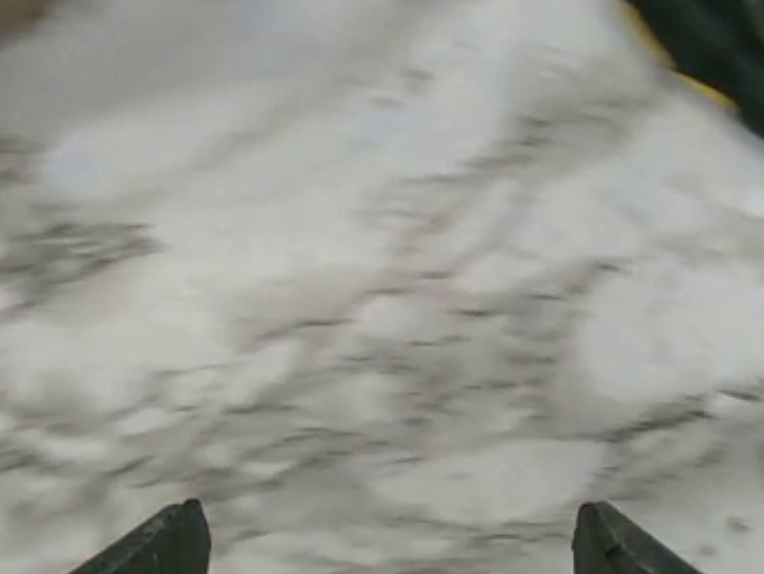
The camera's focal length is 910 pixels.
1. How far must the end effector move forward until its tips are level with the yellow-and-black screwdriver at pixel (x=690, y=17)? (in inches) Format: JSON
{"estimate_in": 6.0}
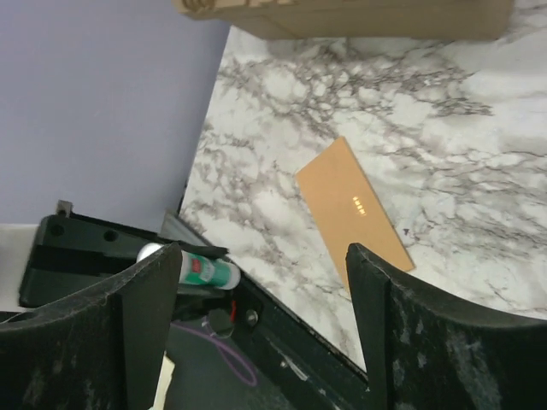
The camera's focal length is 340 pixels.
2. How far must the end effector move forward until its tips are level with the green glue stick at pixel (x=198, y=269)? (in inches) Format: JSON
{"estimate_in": 0.9}
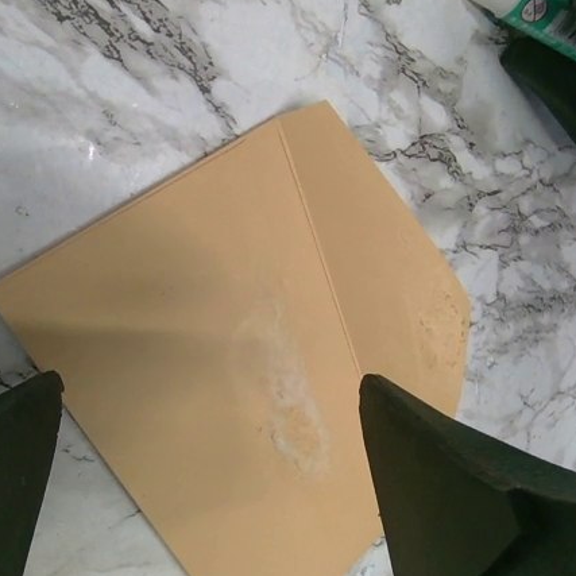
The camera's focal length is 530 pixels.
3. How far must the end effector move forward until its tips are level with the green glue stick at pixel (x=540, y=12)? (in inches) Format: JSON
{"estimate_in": 6.1}
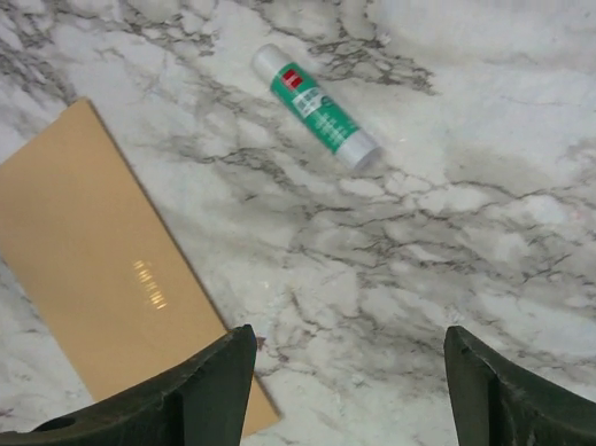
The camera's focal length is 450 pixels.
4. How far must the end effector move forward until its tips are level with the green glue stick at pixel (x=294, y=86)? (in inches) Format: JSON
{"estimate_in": 5.3}
